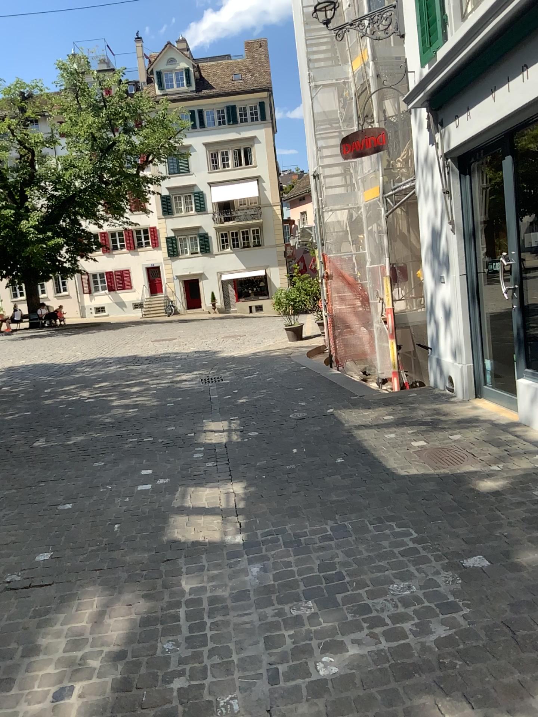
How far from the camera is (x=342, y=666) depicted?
2.21m

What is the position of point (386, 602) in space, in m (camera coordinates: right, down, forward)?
(0.50, 1.06, 2.59)

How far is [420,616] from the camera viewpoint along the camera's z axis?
8.04 ft

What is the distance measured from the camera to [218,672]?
7.45ft

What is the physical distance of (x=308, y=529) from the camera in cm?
347

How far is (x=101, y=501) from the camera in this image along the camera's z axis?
432 cm

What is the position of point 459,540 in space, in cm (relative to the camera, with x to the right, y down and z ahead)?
(96, 94, 306)

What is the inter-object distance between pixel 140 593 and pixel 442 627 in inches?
56.0

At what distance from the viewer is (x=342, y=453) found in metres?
4.87

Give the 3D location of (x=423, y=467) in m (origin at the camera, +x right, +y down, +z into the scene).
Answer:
(1.08, 0.79, 4.25)

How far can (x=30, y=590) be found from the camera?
3.04 metres

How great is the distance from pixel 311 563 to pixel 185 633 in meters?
0.77

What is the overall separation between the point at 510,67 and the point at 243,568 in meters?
4.03

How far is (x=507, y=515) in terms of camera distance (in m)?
3.28

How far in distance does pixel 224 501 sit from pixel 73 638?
5.40ft

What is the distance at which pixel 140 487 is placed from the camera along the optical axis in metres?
4.55
